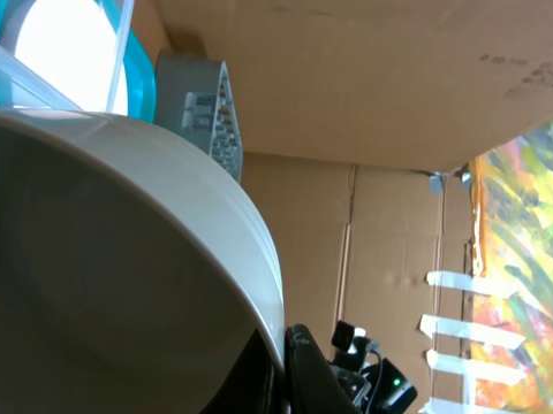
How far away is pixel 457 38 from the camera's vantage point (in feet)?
1.845

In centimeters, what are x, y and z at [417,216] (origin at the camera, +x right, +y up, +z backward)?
(45.2, -3.1, -119.1)

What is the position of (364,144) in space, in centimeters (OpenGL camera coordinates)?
(24.3, 17.3, -102.9)

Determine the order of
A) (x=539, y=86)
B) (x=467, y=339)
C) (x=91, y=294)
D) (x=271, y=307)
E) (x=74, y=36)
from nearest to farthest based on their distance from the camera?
1. (x=271, y=307)
2. (x=91, y=294)
3. (x=74, y=36)
4. (x=539, y=86)
5. (x=467, y=339)

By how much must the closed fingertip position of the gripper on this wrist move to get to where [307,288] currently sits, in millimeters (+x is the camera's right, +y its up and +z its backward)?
(94, -217, -1059)

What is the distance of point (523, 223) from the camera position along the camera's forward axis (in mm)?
1205

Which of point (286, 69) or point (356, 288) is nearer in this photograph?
point (286, 69)

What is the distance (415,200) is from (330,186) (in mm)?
279

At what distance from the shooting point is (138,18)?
1.639 feet

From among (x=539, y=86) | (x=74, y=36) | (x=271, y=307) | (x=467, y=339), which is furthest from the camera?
(x=467, y=339)

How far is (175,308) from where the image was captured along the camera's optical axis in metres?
0.131

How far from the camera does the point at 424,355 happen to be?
1139 millimetres

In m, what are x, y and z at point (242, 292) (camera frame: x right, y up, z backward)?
(-0.006, -0.016, -0.070)

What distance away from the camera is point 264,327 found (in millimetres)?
71

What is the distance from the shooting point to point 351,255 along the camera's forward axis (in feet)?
3.838

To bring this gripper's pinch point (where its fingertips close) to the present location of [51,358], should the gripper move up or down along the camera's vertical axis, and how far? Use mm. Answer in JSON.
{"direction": "down", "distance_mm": 18}

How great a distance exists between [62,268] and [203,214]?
82 millimetres

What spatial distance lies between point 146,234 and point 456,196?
1255 millimetres

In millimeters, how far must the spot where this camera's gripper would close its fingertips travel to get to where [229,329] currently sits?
37

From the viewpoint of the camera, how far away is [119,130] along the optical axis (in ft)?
0.267

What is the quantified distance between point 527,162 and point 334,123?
2.504 ft

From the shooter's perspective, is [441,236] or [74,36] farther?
[441,236]

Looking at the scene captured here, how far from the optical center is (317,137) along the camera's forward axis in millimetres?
1020

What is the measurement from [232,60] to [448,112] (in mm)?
467

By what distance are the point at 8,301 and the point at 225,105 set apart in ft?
2.208

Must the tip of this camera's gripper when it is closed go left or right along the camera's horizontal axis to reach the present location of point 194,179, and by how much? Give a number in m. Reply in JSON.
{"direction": "left", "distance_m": 0.019}

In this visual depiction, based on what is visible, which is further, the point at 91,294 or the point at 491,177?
the point at 491,177
